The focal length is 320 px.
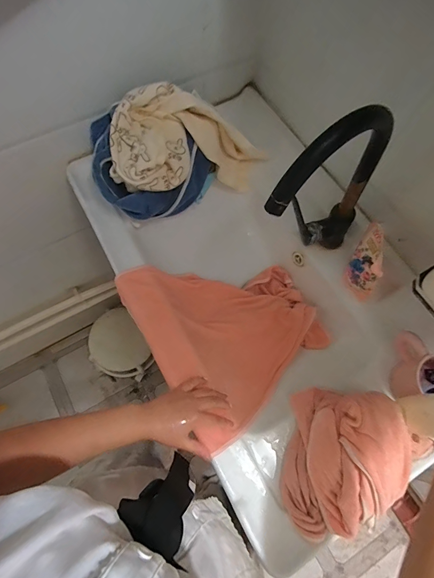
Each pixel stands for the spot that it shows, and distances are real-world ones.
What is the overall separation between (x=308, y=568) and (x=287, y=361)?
0.873 m

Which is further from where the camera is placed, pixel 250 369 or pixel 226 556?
pixel 250 369

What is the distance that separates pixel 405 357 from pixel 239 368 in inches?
10.78

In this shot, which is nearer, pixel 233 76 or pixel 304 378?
pixel 304 378

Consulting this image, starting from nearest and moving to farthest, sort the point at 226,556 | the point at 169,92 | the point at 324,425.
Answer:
the point at 226,556, the point at 324,425, the point at 169,92

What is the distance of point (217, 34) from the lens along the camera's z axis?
0.605 m

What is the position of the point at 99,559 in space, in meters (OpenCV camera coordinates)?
(-0.080, 0.184, 0.217)

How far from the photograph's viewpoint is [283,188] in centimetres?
34.9

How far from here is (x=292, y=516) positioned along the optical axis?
44.5cm

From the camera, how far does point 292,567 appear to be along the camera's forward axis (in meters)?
0.418

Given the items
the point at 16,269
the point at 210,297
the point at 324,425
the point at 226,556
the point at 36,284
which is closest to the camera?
the point at 226,556

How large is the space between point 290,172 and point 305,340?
374 millimetres

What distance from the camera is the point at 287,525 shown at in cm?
44.1

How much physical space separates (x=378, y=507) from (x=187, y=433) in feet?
0.877

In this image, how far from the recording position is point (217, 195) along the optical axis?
26.58 inches

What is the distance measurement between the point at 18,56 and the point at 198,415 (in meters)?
0.596

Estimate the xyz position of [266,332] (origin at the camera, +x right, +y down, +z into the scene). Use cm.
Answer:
(9.8, 8.5, 62.7)

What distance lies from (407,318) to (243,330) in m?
0.281

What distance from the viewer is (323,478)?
436 millimetres

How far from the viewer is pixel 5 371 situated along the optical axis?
1.222 metres

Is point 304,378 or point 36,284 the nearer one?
point 304,378

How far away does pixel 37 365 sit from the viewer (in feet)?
4.068

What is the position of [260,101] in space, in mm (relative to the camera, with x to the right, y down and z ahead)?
(97, -417, 707)
